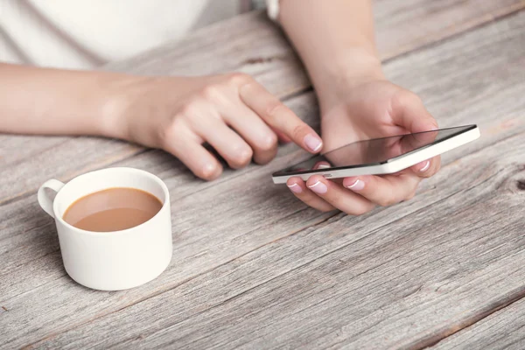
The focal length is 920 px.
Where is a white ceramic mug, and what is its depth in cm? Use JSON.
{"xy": [112, 247], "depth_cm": 57.1}
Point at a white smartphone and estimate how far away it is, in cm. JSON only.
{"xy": [381, 155], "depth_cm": 62.9}
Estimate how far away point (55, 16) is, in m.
0.869
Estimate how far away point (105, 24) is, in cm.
90.7
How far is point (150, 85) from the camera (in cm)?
75.1
